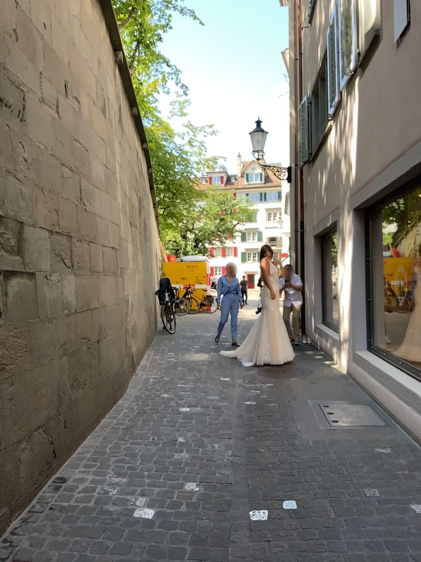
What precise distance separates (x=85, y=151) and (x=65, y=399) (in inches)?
89.2

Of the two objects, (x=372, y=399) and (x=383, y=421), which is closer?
(x=383, y=421)

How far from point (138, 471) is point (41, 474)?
61 cm

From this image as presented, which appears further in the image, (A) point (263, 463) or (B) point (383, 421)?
(B) point (383, 421)

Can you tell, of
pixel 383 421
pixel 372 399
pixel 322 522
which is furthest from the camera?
pixel 372 399

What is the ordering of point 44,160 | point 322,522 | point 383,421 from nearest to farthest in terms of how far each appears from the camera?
point 322,522
point 44,160
point 383,421

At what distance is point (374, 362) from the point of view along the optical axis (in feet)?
15.1

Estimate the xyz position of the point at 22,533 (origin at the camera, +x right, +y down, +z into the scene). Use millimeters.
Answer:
(-978, 1310, 2432)

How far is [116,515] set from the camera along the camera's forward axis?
2.59 meters

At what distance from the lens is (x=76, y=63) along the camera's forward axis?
4270mm

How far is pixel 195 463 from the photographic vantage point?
3277mm

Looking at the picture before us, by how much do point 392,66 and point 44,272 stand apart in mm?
3203

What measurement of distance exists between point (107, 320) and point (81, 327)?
0.90m

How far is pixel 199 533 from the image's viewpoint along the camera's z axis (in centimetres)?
243

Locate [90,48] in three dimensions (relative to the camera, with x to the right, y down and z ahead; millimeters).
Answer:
(-1279, -2430, 4961)

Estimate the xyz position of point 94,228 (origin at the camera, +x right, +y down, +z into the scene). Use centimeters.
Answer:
(-111, -48, 447)

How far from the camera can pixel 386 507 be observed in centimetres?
258

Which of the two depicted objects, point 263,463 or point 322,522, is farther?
point 263,463

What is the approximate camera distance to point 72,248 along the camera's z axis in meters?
3.75

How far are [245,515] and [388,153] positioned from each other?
3123 millimetres

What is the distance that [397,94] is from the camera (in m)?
3.80

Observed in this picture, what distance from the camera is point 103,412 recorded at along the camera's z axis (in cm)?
433

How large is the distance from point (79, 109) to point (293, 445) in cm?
339
